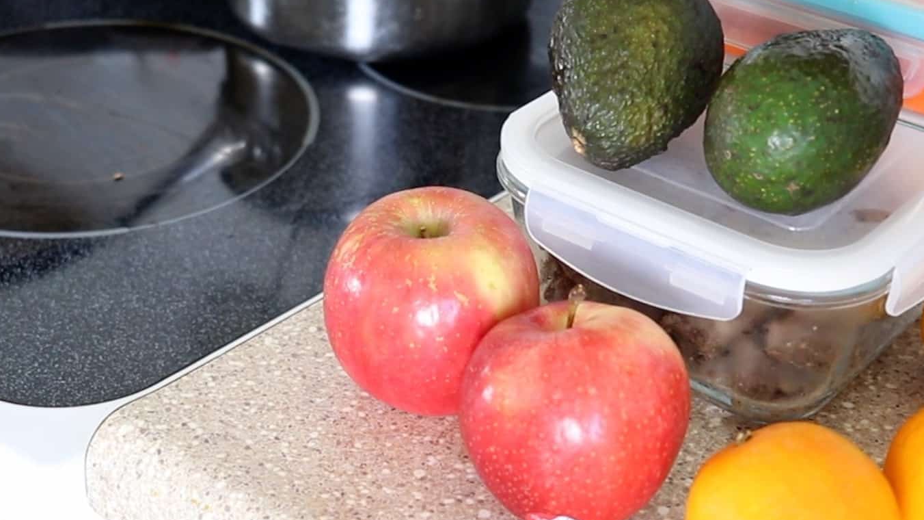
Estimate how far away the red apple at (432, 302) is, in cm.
52.7
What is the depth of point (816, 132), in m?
0.50
